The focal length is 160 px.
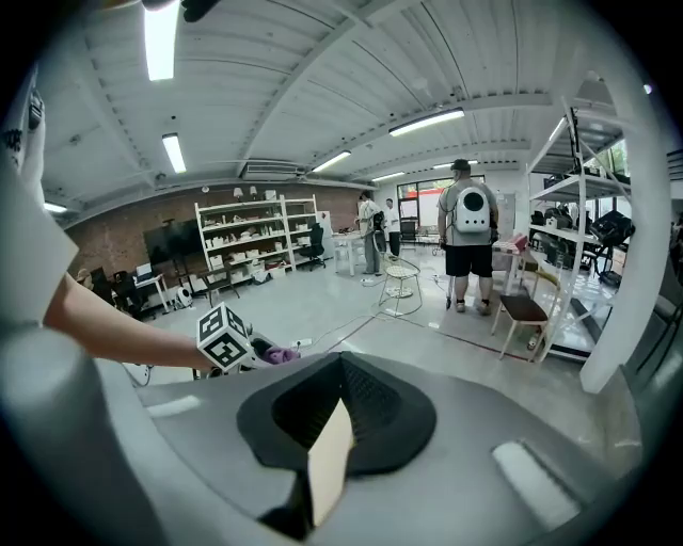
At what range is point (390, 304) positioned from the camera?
201.9 centimetres

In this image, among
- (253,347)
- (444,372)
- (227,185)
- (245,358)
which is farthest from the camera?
(227,185)

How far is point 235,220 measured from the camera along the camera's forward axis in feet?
9.66

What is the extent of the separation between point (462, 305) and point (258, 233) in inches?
162.73

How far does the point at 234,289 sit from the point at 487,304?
378.9cm

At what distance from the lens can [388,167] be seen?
156.32 inches

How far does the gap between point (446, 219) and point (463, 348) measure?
1245 millimetres

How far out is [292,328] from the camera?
1741 millimetres

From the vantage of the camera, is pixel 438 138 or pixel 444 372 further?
pixel 438 138

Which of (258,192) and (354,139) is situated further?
(258,192)

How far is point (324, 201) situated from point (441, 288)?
4.05 meters

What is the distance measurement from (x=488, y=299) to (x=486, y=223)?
873mm

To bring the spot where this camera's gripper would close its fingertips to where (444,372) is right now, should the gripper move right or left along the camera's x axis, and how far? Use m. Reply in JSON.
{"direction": "right", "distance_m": 0.770}

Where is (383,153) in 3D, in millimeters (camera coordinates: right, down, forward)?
(1006, -2939, 3349)

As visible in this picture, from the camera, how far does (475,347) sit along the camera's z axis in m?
1.10

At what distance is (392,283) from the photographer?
2613 millimetres

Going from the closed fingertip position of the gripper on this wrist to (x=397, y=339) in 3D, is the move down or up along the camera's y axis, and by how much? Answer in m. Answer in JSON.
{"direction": "down", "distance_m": 0.577}

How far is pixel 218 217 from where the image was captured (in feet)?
9.56

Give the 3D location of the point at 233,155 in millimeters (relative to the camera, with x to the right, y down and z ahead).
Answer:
(-2118, -2283, 2347)

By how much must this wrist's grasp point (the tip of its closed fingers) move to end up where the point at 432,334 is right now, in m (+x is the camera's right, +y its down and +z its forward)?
(0.876, 0.541, 1.273)

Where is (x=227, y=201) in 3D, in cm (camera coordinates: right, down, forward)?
(-269.7, -169.2, 313.5)

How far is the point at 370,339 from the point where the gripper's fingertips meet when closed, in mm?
1499

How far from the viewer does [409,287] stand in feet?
7.85

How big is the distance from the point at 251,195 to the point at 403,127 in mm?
3363

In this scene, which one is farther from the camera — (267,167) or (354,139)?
(267,167)

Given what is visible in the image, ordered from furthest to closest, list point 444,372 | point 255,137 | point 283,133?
point 283,133 > point 255,137 > point 444,372

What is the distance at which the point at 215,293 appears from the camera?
9.621 feet
